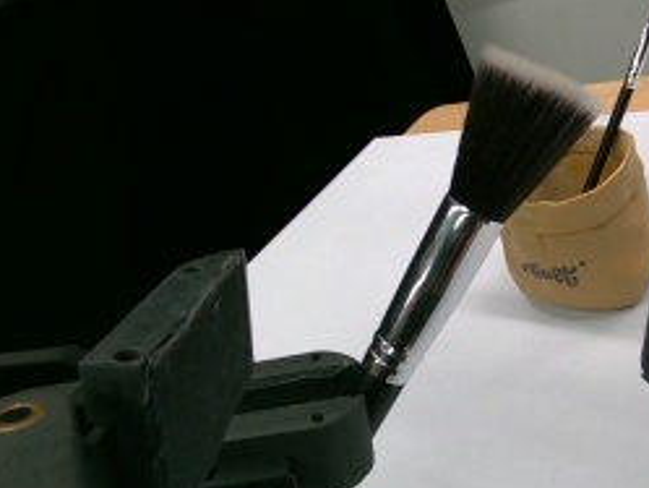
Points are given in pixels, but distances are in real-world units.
A straight line from pixel column 431, row 411 to pixel column 493, row 215 would be 213 mm long.
In camera coordinates, pixel column 204, row 387 has a depth of 83 mm.
A straight line from pixel column 441, row 426 to pixel column 556, row 450 would be 64 mm long.
The estimated distance from pixel column 76, row 71 to pixel column 56, row 322 is 462 mm.
The picture puts pixel column 56, row 322 at a depth of 1118 mm.
Pixel column 556, row 450 lies at roughly 243 mm from the camera.
The camera is separated from pixel column 493, row 215 by 115 mm.
The scene depth at pixel column 76, row 71 is 1097 mm.
